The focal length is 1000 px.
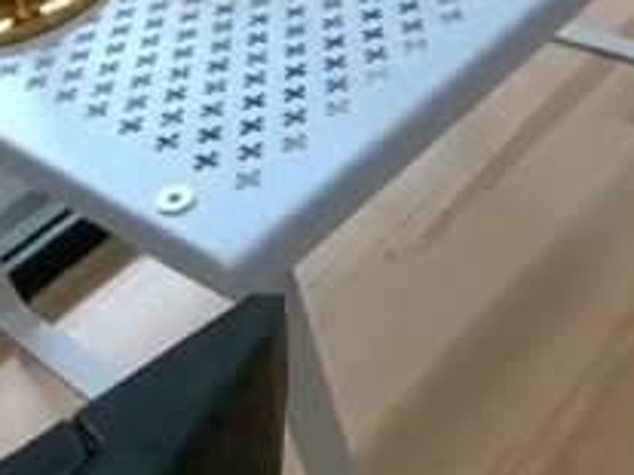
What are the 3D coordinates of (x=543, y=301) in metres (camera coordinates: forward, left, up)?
(0.408, -0.095, -0.026)

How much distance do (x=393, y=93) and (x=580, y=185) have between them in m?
0.216

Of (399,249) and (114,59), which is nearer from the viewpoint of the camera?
(114,59)

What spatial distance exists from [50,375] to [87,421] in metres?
0.388

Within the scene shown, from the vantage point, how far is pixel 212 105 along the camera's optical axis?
27.8 centimetres

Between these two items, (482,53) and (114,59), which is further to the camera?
(114,59)

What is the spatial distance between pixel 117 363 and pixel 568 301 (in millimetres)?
196

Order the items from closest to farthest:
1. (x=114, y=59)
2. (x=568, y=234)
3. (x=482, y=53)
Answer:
(x=482, y=53)
(x=114, y=59)
(x=568, y=234)

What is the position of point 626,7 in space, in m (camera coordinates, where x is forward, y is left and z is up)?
(0.576, -0.186, 0.138)

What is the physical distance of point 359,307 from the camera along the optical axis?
43.1 centimetres

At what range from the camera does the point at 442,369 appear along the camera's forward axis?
1.299ft

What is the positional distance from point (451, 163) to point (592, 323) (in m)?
0.125

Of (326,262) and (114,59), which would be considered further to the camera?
(326,262)

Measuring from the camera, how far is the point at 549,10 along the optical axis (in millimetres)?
286

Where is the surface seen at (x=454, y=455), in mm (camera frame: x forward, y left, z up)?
(366, -51, -79)

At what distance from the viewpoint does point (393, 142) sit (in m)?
0.252

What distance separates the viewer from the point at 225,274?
230mm

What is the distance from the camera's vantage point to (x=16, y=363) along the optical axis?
458 mm

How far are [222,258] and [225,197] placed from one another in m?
0.021

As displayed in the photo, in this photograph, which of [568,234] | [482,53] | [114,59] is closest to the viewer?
[482,53]

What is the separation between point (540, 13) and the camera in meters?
0.284

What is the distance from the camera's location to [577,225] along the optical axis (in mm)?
435

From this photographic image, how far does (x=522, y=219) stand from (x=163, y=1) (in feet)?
0.647
